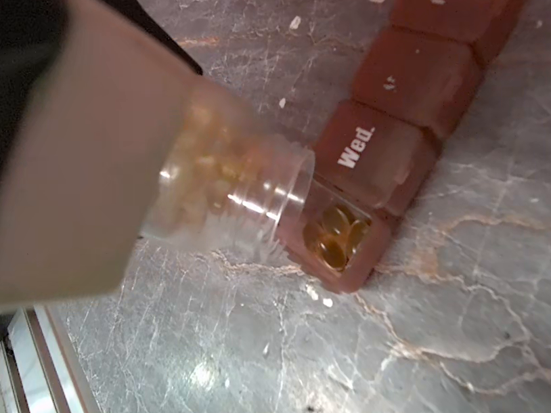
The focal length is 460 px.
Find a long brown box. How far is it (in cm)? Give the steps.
Location: (412, 82)
Edges: (352, 85), (445, 139)
Size in pixels = sqrt((445 - 352)^2 + (139 - 85)^2) = 108 px
True size: about 3.7 cm
Distance = focal length * true size / size in pixels = 460 * 3.7 / 108 = 15.8 cm
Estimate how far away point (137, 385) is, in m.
0.223
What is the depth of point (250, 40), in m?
0.257
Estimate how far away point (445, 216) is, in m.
0.154
